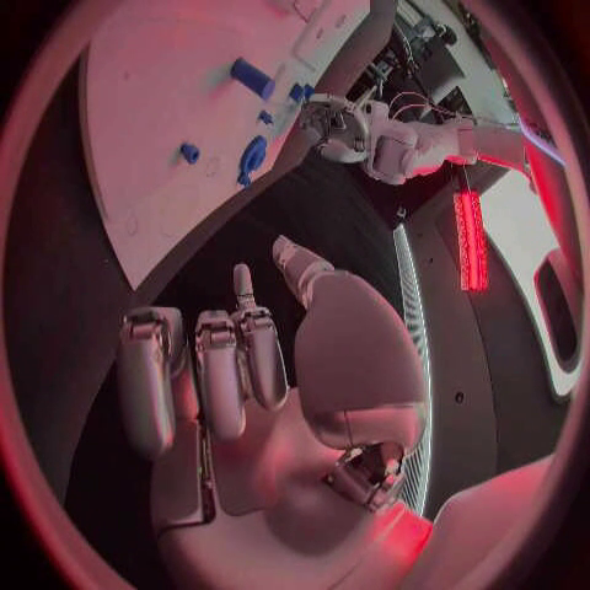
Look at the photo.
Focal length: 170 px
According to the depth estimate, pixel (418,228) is 2266 mm from the camera.
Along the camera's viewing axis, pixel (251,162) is 251 mm out.
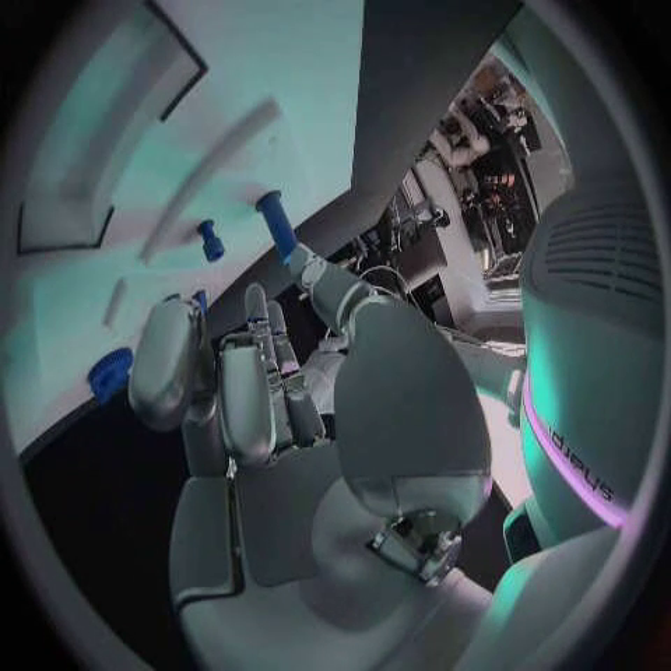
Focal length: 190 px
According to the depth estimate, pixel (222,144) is 63 mm from the camera.
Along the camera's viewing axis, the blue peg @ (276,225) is 121 mm out.
